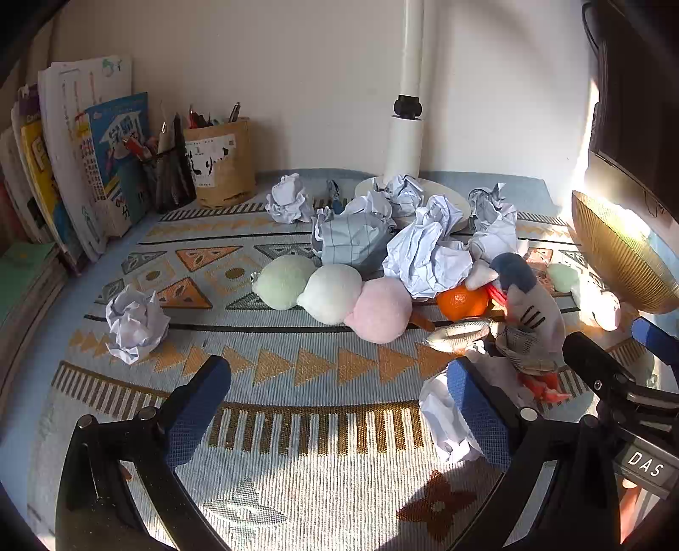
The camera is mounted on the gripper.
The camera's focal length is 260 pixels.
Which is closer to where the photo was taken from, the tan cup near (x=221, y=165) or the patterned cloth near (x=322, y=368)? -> the patterned cloth
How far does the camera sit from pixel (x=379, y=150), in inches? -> 14.6 in
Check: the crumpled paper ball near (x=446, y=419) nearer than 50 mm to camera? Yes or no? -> no
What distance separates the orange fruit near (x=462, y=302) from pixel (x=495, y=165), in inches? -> 14.4 in
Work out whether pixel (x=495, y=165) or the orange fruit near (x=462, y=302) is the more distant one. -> pixel (x=495, y=165)
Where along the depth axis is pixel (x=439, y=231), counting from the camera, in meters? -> 0.146 m
